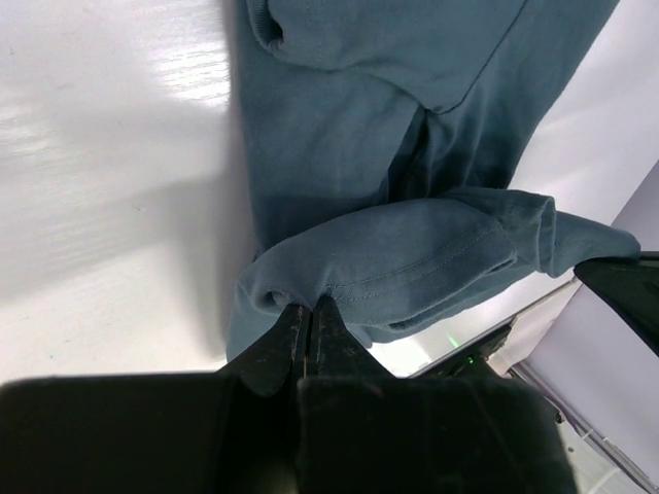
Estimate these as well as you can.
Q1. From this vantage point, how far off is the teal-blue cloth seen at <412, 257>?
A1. approx. 6.6 inches

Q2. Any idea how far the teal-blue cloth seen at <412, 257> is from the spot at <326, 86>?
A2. approx. 3.0 inches

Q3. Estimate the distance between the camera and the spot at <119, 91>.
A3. approx. 5.2 inches

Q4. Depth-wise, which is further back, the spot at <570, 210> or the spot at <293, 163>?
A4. the spot at <570, 210>

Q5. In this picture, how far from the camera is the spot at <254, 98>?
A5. approx. 6.1 inches

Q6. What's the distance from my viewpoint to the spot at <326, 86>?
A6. approx. 6.3 inches

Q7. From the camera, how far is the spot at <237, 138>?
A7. approx. 6.7 inches

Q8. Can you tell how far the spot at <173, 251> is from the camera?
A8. approx. 7.5 inches

